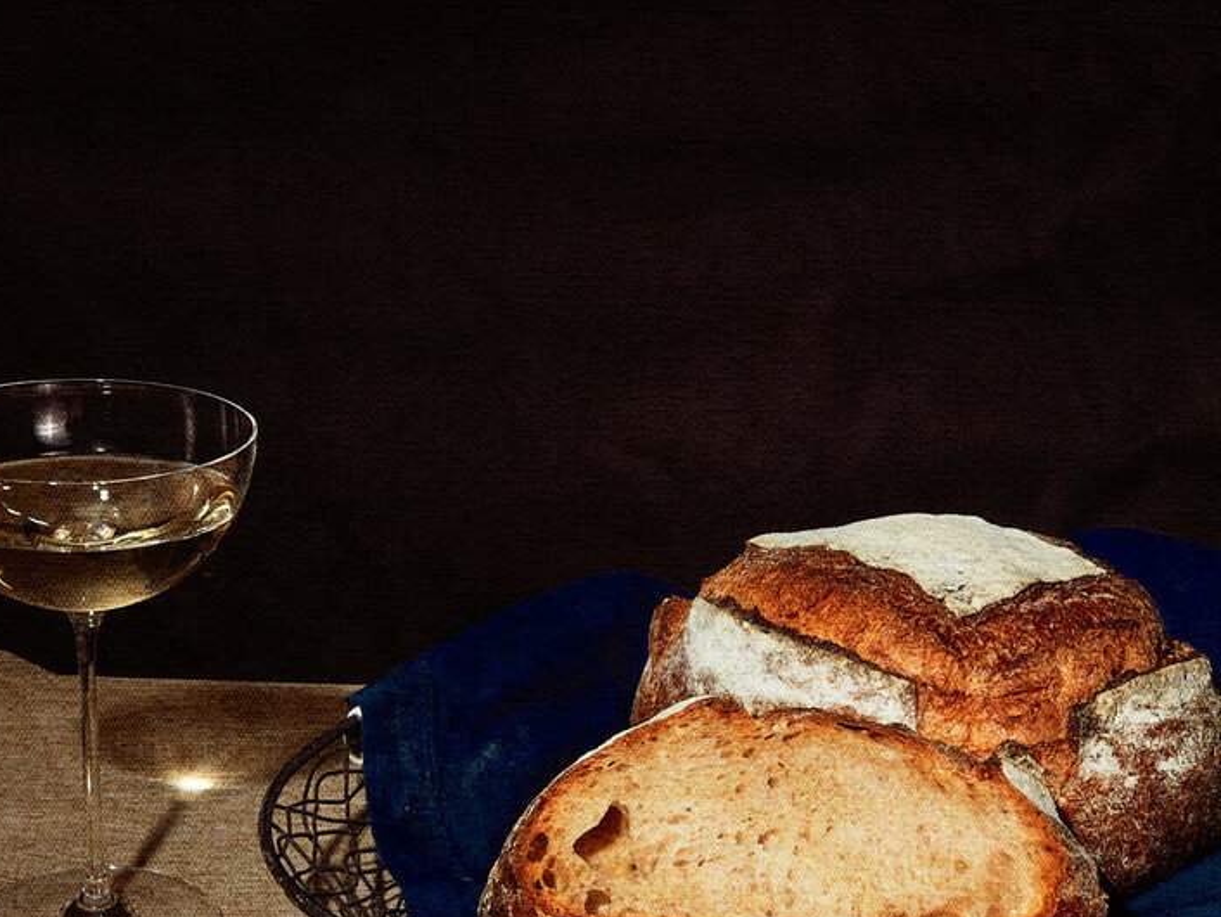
what is distance between the coupe glass seen at x=83, y=557 and the slice of bread seen at x=786, y=862
(Unit: inches) Return JSON. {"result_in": 9.0}
